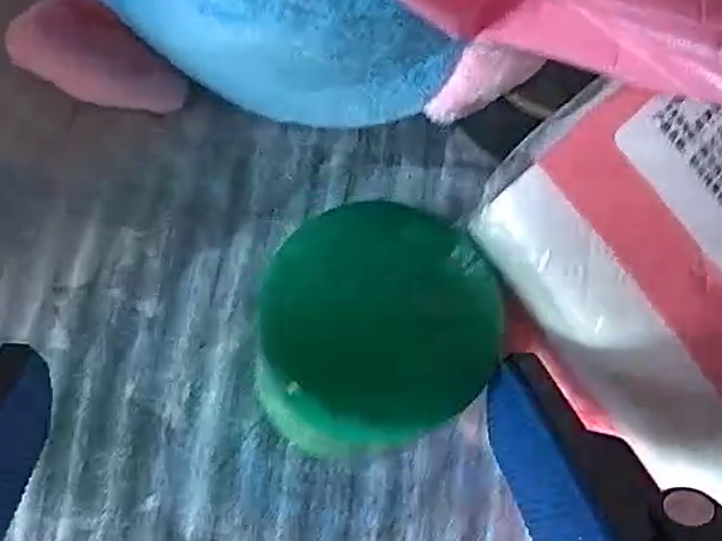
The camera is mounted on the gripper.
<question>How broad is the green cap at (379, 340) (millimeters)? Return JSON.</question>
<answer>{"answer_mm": 41}</answer>
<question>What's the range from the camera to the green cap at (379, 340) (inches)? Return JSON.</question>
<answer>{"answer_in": 4.4}</answer>
